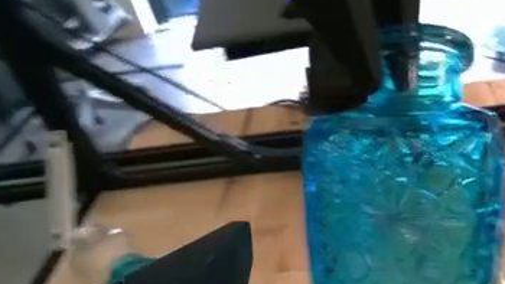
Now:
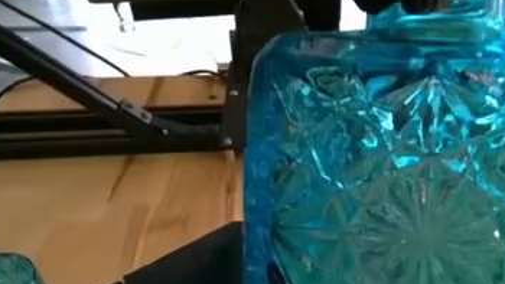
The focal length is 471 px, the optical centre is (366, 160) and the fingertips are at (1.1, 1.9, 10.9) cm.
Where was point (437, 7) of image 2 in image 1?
[409, 87]
